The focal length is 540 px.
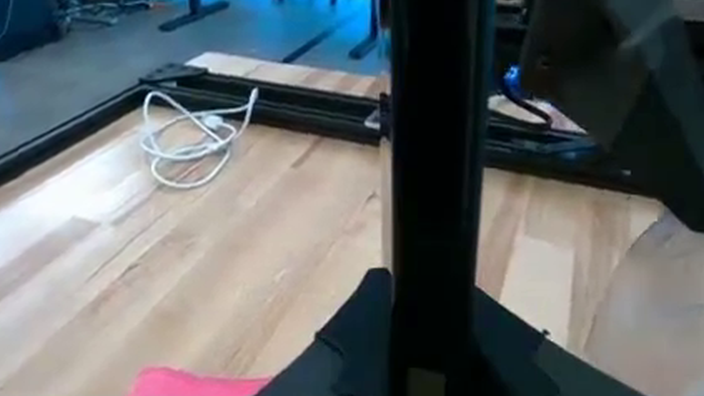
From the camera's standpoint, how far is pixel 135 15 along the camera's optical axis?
4.713 m

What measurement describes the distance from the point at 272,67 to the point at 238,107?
167 mm

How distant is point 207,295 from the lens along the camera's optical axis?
1.315 feet

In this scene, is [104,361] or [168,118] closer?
[104,361]

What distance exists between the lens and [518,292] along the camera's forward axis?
39.8 cm

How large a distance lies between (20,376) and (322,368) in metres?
0.353

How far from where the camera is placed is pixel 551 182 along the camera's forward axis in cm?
53.4

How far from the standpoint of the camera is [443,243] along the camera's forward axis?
0.231ft

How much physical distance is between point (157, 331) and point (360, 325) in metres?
0.330

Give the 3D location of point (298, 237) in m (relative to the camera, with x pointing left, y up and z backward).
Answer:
(0.045, -0.034, -0.463)

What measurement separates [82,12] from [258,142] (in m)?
4.879

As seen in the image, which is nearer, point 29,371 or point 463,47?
point 463,47

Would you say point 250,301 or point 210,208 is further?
point 210,208

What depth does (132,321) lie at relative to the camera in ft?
1.242

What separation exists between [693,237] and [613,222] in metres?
0.333

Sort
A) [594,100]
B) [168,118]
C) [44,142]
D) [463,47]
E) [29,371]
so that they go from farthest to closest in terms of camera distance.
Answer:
[168,118] → [44,142] → [29,371] → [594,100] → [463,47]

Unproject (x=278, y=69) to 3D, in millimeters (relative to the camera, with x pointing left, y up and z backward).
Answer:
(107, 189, -799)

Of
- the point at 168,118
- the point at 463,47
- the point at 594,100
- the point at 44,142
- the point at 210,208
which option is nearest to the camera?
the point at 463,47

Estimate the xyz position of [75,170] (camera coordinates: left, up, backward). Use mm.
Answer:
(286, 28, -565)

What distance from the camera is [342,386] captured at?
0.062m

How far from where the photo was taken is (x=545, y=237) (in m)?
0.457

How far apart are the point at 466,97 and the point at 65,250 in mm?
464

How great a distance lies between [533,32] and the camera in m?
0.157
